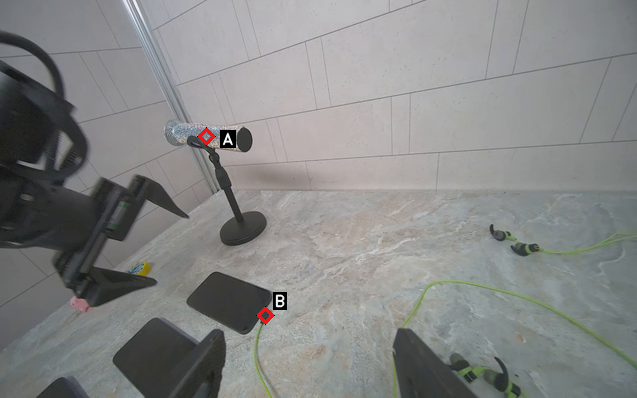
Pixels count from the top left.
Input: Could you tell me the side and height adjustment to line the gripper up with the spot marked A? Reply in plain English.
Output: To line the gripper up with the spot marked A, it should move 7.6 in left and 0.7 in up.
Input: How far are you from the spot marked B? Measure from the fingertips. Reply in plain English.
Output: The spot marked B lies roughly 10.7 in from the fingertips.
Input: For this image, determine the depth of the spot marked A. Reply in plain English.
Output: The spot marked A sits 16.4 in from the camera.
